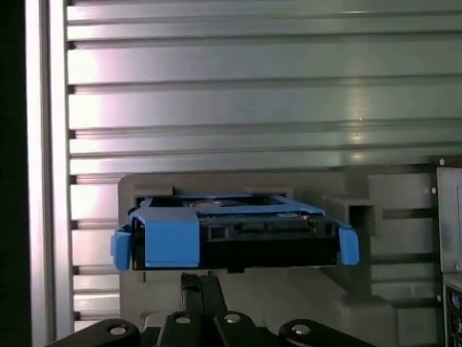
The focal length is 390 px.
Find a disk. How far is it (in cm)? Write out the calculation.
Location: (231, 232)
Endpoints: (114, 232), (355, 232)
Span in the image = 355 - 114 = 241 px
Actual span ≈ 11.3 cm
Distance from the camera = focal length · actual span / span in the image = 390 · 11.3 / 241 = 18.3 cm
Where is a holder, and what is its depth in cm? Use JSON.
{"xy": [251, 305], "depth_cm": 31.9}
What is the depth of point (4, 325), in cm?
112.5
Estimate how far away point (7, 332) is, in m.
1.124
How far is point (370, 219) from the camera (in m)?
0.308
